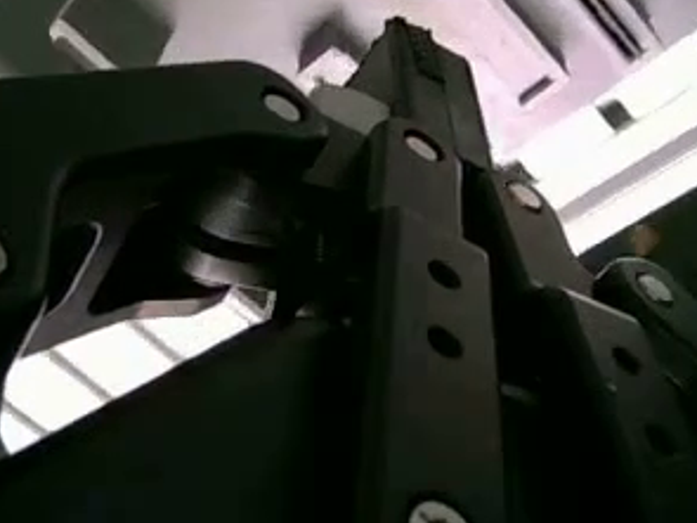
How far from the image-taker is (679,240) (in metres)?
1.325

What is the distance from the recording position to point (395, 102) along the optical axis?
0.138m

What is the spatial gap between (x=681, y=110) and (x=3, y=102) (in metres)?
0.264

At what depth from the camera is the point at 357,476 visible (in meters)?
0.072

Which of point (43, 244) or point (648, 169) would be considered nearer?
point (43, 244)

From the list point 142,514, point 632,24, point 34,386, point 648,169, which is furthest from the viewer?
point 34,386

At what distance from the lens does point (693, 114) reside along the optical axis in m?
0.310

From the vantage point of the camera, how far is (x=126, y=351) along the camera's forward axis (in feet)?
1.284

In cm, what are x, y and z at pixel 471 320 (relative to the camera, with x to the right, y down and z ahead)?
(1.2, 0.6, 9.3)

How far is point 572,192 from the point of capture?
1.089 ft

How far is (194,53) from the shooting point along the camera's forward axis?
0.294m

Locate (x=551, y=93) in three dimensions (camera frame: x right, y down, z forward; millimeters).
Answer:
(63, -52, 287)

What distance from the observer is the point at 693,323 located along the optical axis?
0.121 metres

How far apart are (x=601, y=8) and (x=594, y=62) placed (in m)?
0.041

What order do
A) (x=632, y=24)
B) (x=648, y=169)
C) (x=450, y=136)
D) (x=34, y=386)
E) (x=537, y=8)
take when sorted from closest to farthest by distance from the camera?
(x=450, y=136) < (x=632, y=24) < (x=537, y=8) < (x=648, y=169) < (x=34, y=386)

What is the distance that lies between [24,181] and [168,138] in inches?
0.81

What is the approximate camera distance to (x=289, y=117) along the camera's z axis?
12.0 centimetres

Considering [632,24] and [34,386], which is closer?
[632,24]

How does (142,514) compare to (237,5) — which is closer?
(142,514)

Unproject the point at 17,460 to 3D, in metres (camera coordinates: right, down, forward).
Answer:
(-0.023, 0.014, 0.068)

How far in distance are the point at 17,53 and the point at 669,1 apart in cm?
20.4

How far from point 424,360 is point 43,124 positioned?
4.5 cm

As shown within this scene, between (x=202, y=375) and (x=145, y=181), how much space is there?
0.030 m
